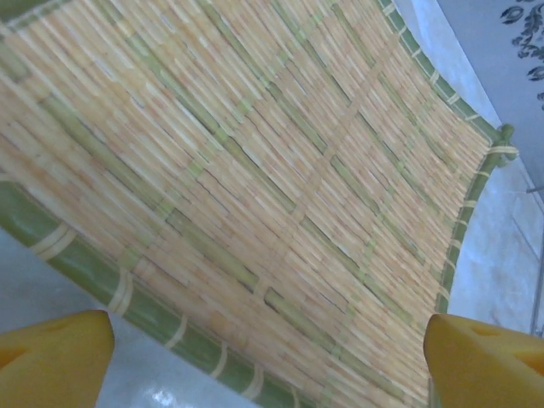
measured depth of point 490,230 ... 299 millimeters
distance from camera to the woven plate at 254,170 ... 136 millimeters
farther from camera (point 193,383 vs point 346,37) ... point 346,37
farther from lens, point 163,396 or point 159,324 ... point 163,396
